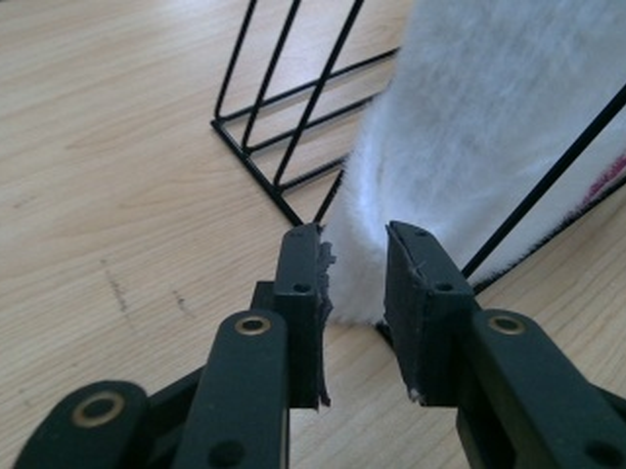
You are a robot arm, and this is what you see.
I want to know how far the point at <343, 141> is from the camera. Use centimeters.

The range from the camera to the point at <343, 141> is 23.8 centimetres.

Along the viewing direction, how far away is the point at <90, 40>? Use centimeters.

The range from the camera to the point at <90, 40> is 28.9 centimetres.

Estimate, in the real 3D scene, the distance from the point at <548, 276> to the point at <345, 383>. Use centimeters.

The direct distance between the point at <548, 276> and the point at <345, 383> works out to 10.6 centimetres.

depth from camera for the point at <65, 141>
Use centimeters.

The point at <65, 141> appears at a camera distance of 23.1 centimetres.

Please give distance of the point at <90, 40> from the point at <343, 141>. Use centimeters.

distance from the point at <90, 40> to the point at <343, 141> is roughly 19.4 centimetres

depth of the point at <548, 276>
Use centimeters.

The camera sees the point at <548, 276> at a depth of 19.2 centimetres.

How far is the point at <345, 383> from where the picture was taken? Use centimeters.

The depth of the point at <345, 383> is 16.3 centimetres.

